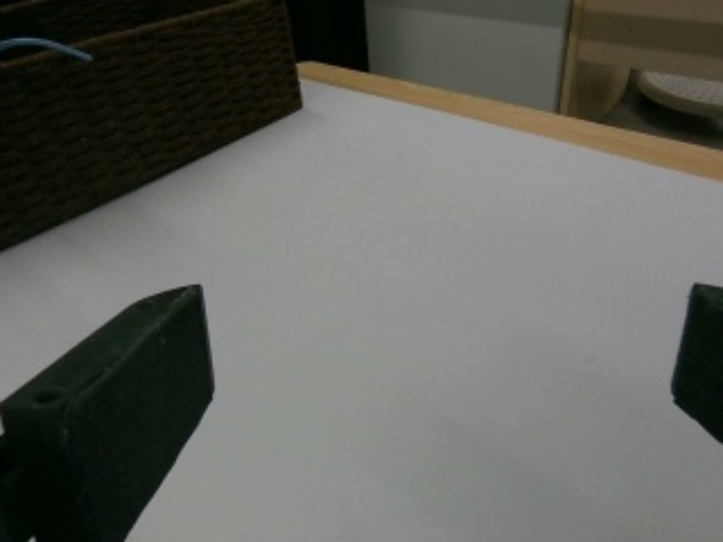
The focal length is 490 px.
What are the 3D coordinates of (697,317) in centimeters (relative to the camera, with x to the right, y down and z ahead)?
(5.6, 0.8, 7.7)

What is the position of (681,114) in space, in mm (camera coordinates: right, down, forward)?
(1105, -543, 1609)

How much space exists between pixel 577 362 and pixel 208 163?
14.82 inches

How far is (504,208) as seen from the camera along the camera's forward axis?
0.36 meters

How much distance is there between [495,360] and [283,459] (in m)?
0.12

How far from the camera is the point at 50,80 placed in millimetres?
382

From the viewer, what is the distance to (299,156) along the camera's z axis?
46.9 cm

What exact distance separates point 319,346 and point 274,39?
0.35m

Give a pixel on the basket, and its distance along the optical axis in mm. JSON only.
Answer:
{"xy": [98, 125], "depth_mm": 414}

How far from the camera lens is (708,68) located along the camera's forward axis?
3.702 feet

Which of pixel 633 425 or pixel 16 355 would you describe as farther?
pixel 16 355

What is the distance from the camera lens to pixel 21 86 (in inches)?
14.61

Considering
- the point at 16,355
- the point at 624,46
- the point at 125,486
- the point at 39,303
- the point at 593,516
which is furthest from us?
the point at 624,46

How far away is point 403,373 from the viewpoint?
0.26 metres

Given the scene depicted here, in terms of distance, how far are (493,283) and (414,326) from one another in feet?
0.20

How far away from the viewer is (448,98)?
1.887 ft

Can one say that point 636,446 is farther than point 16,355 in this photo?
No

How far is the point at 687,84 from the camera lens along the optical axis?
1528 millimetres
